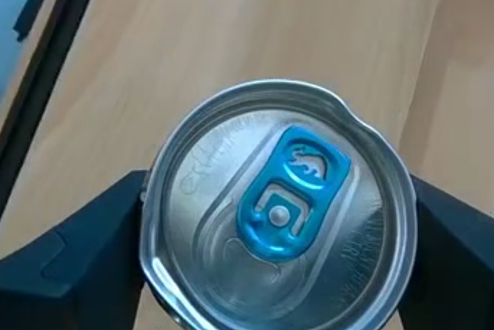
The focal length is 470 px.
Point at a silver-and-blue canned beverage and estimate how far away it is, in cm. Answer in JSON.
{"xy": [280, 219], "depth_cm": 8.5}
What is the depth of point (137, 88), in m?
0.268
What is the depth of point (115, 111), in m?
0.266
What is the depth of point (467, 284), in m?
0.064
